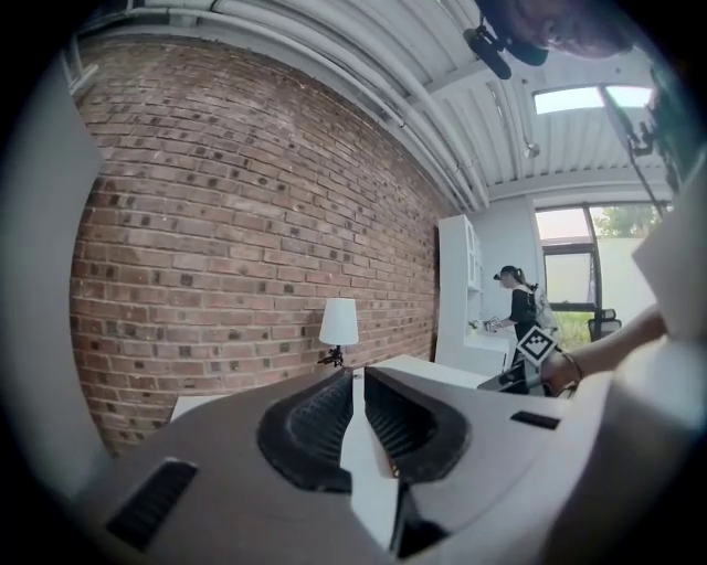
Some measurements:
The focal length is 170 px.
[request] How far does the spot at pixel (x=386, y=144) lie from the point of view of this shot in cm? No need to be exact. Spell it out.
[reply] One hundred eight centimetres.
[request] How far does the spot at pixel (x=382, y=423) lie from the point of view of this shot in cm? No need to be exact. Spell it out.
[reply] Eight centimetres.
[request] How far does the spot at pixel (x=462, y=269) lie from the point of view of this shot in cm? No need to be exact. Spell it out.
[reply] One hundred twenty-six centimetres.
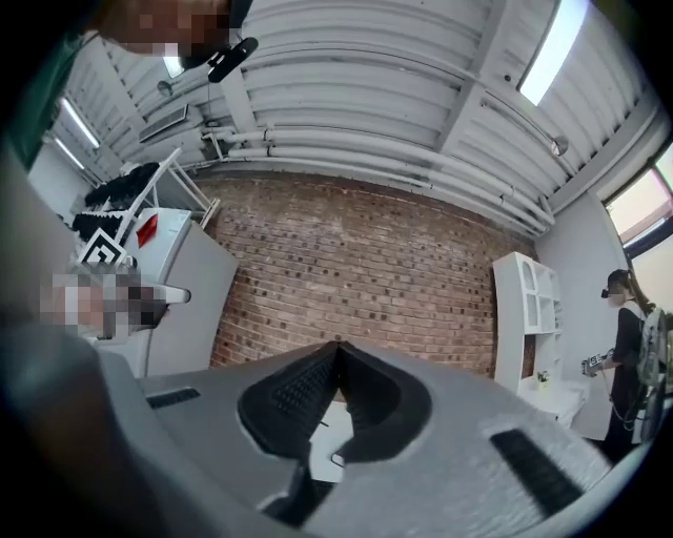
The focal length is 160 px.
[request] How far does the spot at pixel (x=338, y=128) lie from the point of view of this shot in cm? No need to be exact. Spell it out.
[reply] One hundred twenty-six centimetres.
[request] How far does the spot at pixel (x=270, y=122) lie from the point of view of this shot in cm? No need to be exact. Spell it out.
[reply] One hundred eleven centimetres.
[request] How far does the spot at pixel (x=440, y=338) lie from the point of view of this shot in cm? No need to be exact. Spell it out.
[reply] Ninety-five centimetres.
